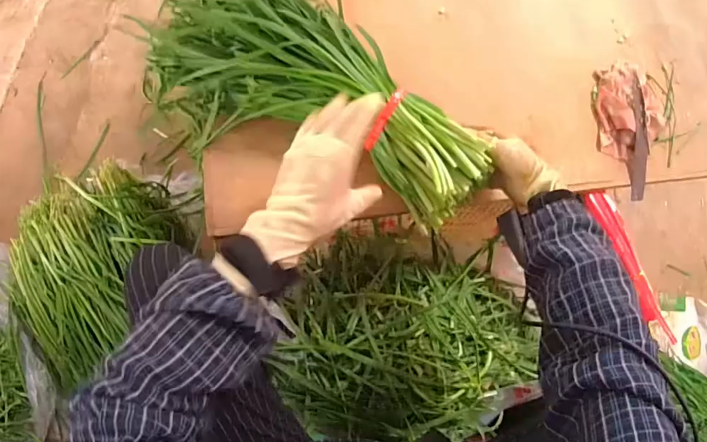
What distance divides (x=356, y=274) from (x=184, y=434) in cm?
44.8

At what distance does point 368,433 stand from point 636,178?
60.2cm

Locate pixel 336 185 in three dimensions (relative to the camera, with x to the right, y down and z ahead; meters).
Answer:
(-0.015, -0.032, 0.390)

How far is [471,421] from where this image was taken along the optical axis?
2.095 feet

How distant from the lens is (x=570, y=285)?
37.0 cm

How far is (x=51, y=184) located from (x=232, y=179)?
727 mm

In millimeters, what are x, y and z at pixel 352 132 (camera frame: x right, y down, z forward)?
(-1, -82, 400)

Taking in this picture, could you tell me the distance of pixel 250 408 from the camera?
1.448 ft

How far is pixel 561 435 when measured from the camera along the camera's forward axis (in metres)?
0.322

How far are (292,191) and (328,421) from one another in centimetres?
43.2

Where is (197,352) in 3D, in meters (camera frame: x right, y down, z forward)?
(-0.125, 0.103, 0.320)

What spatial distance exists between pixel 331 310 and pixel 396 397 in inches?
6.74

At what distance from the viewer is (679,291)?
3.283 feet

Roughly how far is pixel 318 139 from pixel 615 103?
0.518 m

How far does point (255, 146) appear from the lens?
0.552 meters

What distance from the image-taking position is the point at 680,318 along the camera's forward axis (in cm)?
98.1

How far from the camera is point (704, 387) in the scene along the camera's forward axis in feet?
2.791

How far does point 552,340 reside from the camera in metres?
0.380
